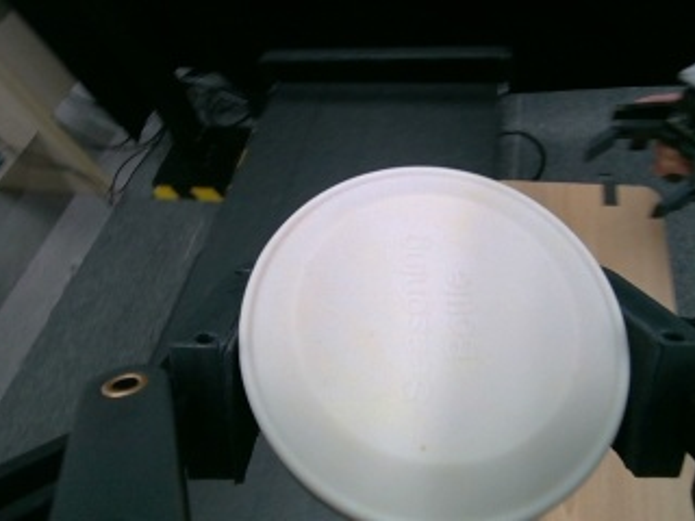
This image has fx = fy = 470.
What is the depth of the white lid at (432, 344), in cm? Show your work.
Actual size ≈ 6.2 cm
Edges: (239, 344), (626, 344)
Apparent size = 626 - 239 = 387 px
Distance from the camera = focal length × actual size / apparent size = 470 × 6.2 / 387 = 7.5 cm
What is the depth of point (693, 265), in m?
1.319
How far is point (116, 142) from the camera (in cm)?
185.2
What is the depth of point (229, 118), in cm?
180.0
